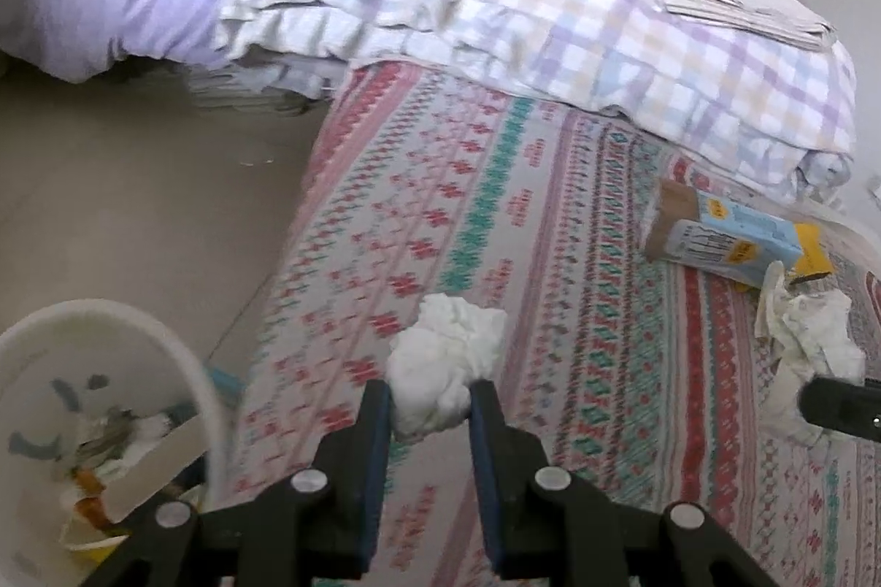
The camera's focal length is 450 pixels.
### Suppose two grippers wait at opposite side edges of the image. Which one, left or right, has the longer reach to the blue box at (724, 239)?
Left

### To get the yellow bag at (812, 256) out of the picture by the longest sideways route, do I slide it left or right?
Left

